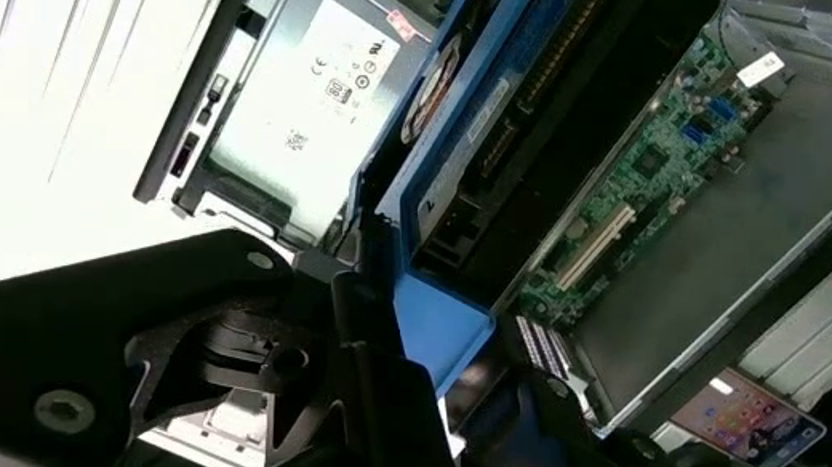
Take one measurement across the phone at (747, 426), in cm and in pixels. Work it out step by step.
Real span: about 7.8 cm
Endpoints: (730, 456), (768, 392)
Span in the image = sqrt((768 - 730)^2 + (456 - 392)^2) = 74 px
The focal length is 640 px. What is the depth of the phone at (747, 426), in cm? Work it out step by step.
Depth = focal length * real span / span in the image = 640 * 7.8 / 74 = 67.5 cm
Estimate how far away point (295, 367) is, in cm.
10.9
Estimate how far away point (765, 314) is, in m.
0.378
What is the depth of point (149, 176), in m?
0.330
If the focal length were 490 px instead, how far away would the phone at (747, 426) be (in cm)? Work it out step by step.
Depth = focal length * real span / span in the image = 490 * 7.8 / 74 = 51.6 cm
